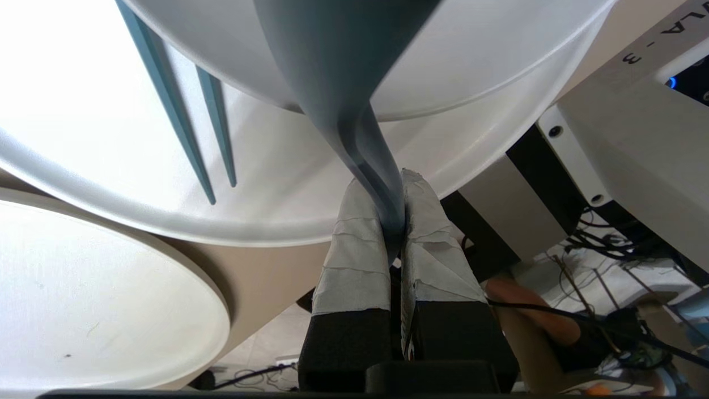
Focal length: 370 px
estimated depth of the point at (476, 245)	0.364m
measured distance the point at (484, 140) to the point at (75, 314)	0.263m
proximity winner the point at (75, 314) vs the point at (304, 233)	the point at (304, 233)
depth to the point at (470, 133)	0.177m
